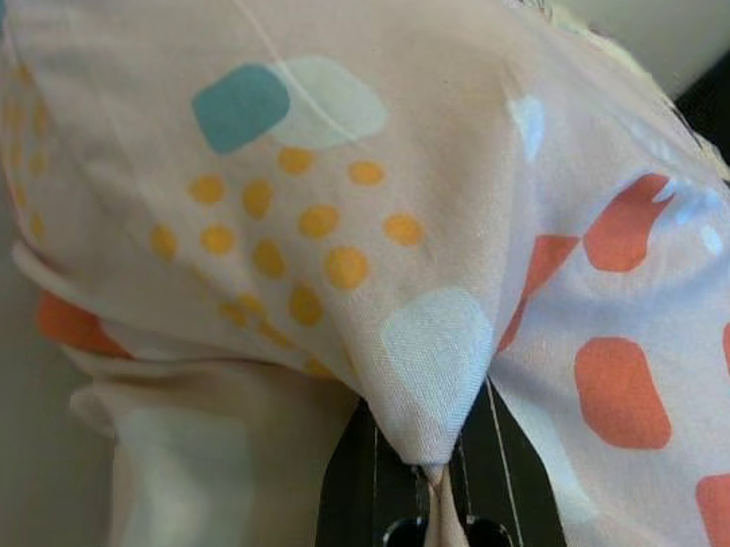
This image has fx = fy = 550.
The camera sees pixel x=117, y=227 at a depth of 4.4 inches.
By my estimate, pixel x=654, y=268 is 4.7 inches from the camera.
The camera is separated from pixel x=98, y=53 by 4.9 inches.
The distance from the camera to pixel x=604, y=426 is 4.1 inches.
Measured from the camera, pixel x=549, y=409 is 4.1 inches away.
